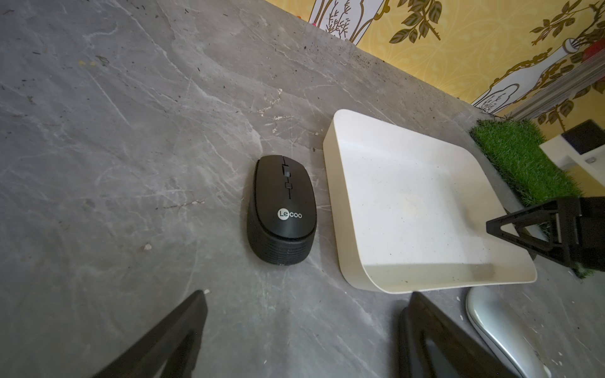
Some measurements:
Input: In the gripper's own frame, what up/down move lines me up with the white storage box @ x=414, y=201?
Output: Down 0.064 m.
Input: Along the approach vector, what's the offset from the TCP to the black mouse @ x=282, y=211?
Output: 0.078 m.
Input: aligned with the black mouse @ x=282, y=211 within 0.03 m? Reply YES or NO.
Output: YES.
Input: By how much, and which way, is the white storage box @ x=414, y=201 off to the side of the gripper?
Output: Right 0.154 m.
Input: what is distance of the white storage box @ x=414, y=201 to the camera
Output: 0.292 m.
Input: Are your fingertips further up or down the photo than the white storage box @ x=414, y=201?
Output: Down.
